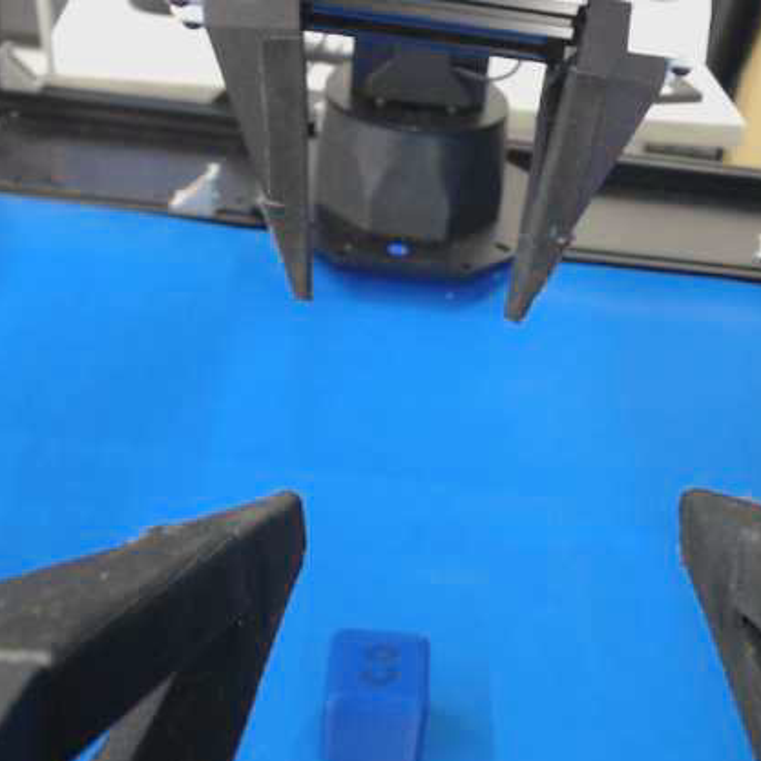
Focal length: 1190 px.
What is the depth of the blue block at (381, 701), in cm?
42.4
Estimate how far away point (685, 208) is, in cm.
85.1
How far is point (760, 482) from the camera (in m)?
0.627
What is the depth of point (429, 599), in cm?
52.1
